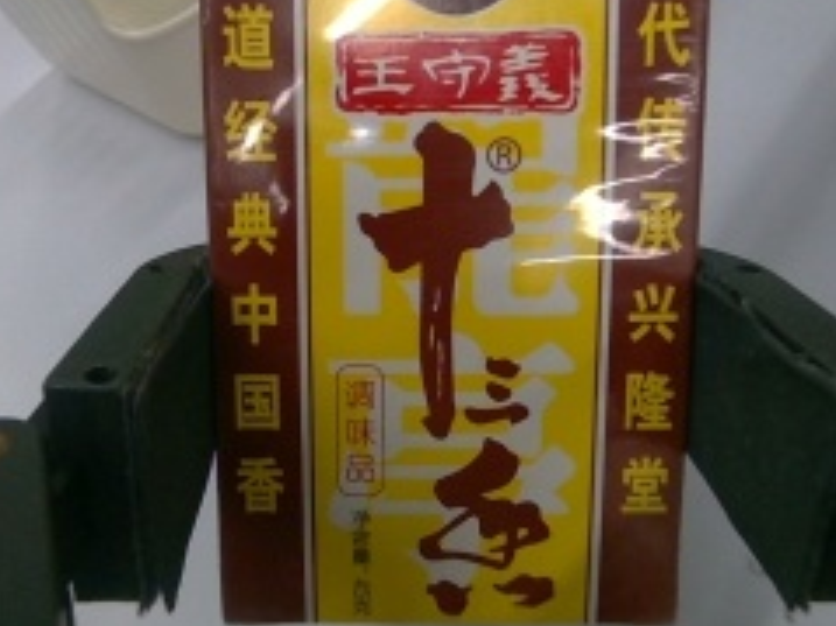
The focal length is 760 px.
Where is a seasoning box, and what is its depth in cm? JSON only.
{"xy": [456, 19], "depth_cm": 8.6}
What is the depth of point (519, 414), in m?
0.09
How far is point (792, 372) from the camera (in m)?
0.07
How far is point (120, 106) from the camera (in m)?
0.29
